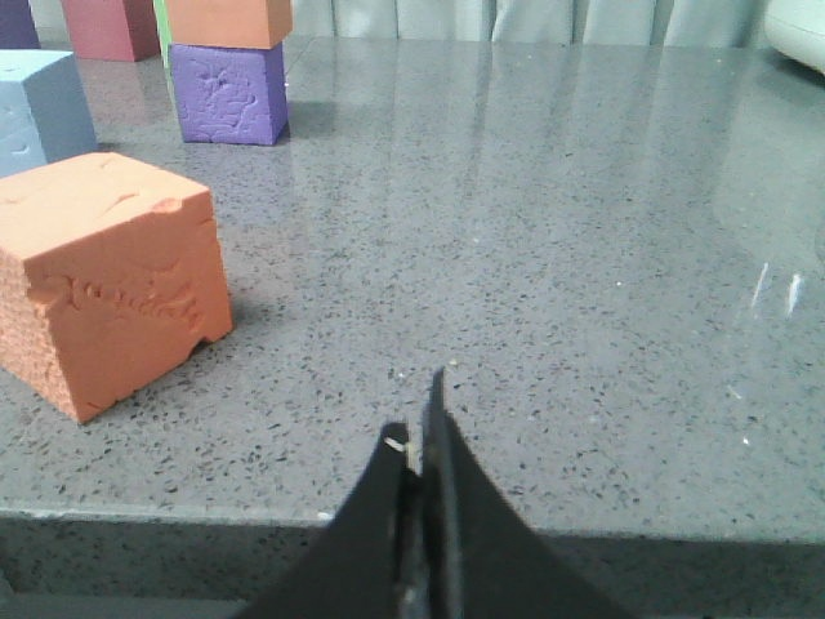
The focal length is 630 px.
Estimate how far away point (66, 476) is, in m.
0.185
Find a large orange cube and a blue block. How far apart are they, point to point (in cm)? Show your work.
Large orange cube: pixel (248, 25), depth ~ 37.3 cm
Blue block: pixel (47, 128), depth ~ 34.3 cm
Offset across the image ~ 12.1 cm
Depth offset = 37.3 - 34.3 = 3.0 cm
Distance = sqrt(offset across the image**2 + depth offset**2) = sqrt(12.1**2 + 3.0**2) = 12.5 cm
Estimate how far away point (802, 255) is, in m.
0.308
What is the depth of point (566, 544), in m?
0.174
